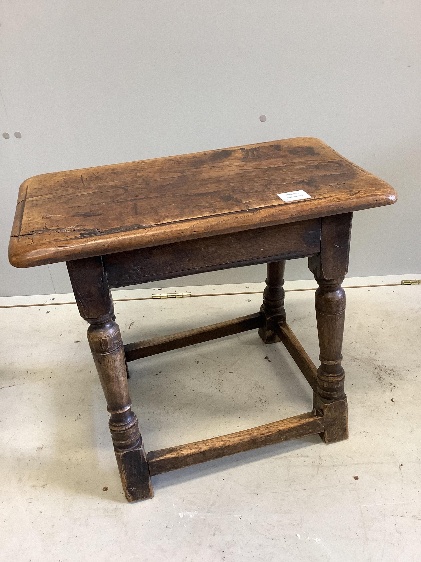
Of the two, pixel (382, 8) and the white paper label at pixel (294, 195), the farther is pixel (382, 8).
In this photo, of the worn wooden edge at pixel (190, 230) and the brass hinge at pixel (170, 295), the more distant one is the brass hinge.
As the crow flies, the white paper label at pixel (294, 195) to the brass hinge at pixel (170, 295) is 58 cm.
From the viewpoint of this photo, pixel (287, 383) is 101 cm away.
The direct distance between pixel (193, 232) and pixel (176, 86) works out to 49 cm.
The real-world distance between pixel (382, 8) and the worn wooden edge at pixel (190, 230) is approximately 59 cm.
